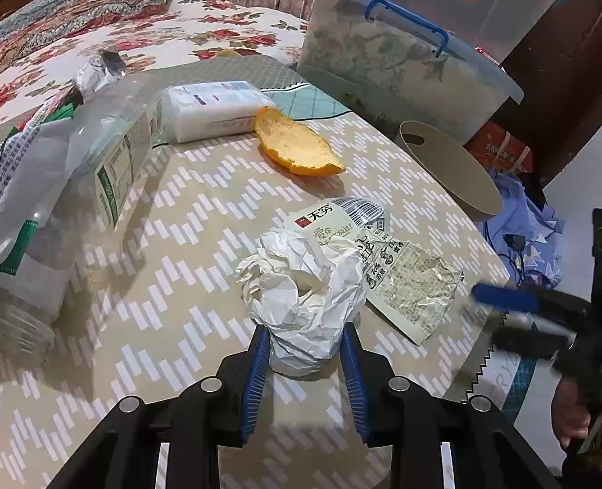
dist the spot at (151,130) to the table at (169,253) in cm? The distance is about 9.2 cm.
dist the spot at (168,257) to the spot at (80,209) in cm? The distance is about 6.0 cm.
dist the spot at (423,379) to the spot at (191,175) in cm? The distance is about 21.3 cm.
